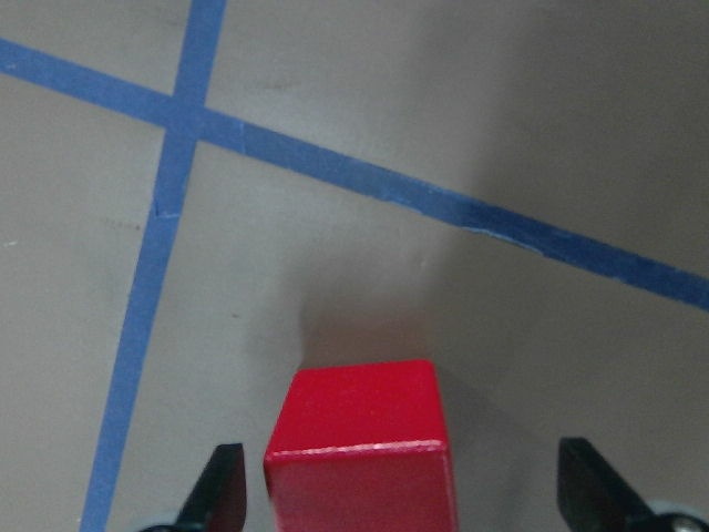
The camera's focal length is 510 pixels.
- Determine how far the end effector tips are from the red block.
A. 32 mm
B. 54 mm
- A
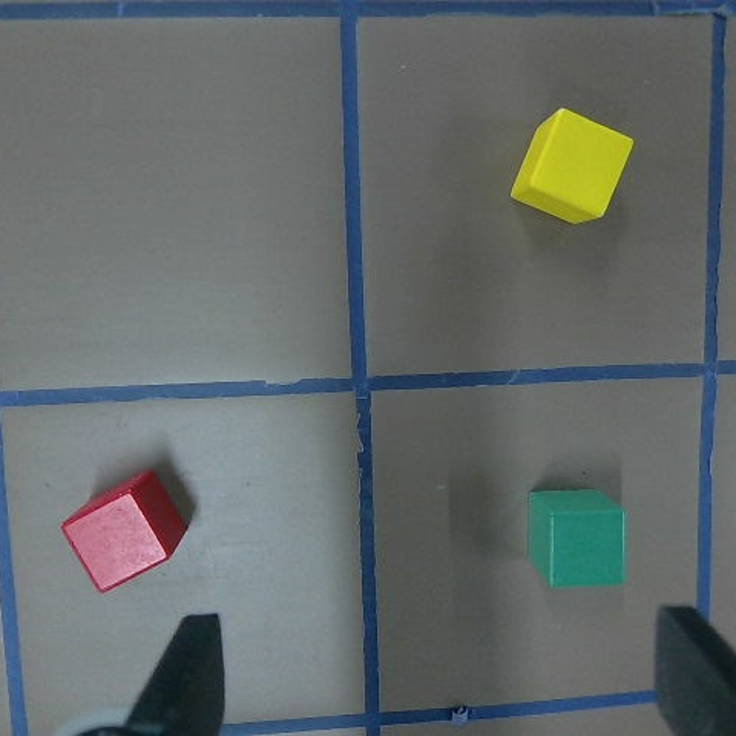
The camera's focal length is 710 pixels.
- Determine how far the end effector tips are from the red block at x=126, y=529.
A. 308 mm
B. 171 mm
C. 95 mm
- A
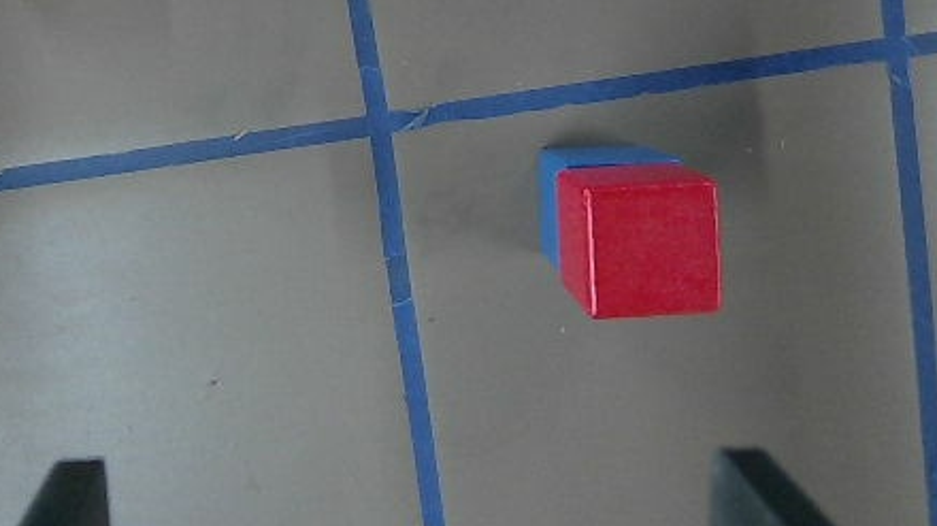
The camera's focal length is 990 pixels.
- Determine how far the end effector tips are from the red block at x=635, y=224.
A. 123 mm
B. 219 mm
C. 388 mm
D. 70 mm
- B
